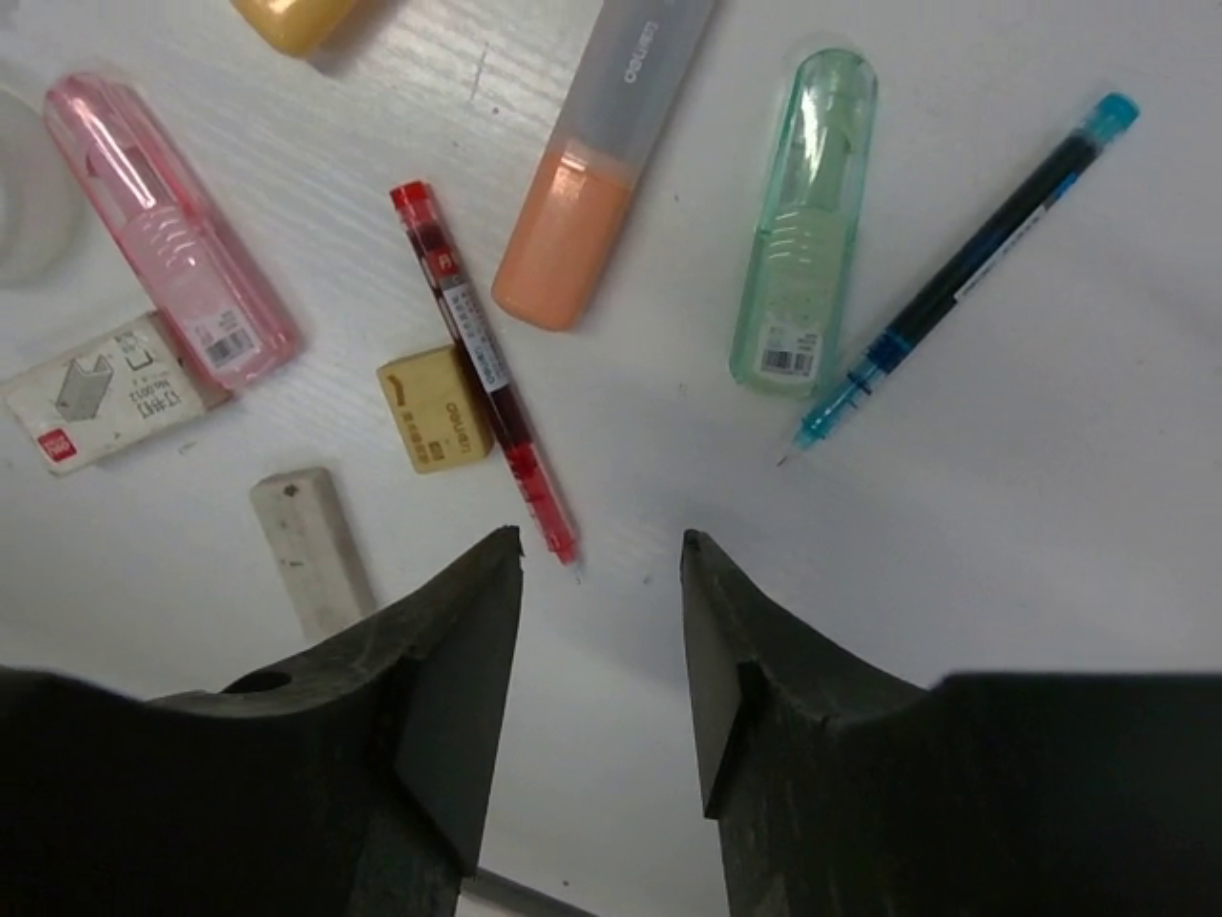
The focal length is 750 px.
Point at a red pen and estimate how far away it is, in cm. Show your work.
Position in the image: (413, 201)
Endpoints: (407, 186), (572, 562)
Apparent size = √((572 - 407)² + (562 - 186)²) = 411 px
Physical size ≈ 11.4 cm
Distance = focal length × physical size / apparent size = 750 × 11.4 / 411 = 20.8 cm
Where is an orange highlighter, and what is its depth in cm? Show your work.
Position in the image: (638, 56)
Endpoints: (553, 132), (641, 169)
Apparent size = √((641 - 553)² + (169 - 132)²) = 95 px
Physical size ≈ 2.3 cm
Distance = focal length × physical size / apparent size = 750 × 2.3 / 95 = 18.2 cm
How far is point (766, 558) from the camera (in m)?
0.23
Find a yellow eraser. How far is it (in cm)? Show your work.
Position in the image: (426, 386)
Endpoints: (414, 355), (458, 465)
Apparent size = √((458 - 414)² + (465 - 355)²) = 118 px
Physical size ≈ 3.3 cm
Distance = focal length × physical size / apparent size = 750 × 3.3 / 118 = 21.0 cm
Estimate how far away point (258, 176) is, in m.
0.20
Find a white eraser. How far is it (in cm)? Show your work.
Position in the image: (298, 511)
Endpoints: (277, 566), (351, 536)
Apparent size = √((351 - 277)² + (566 - 536)²) = 80 px
Physical size ≈ 2.3 cm
Distance = focal length × physical size / apparent size = 750 × 2.3 / 80 = 21.6 cm
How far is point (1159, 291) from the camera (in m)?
0.20
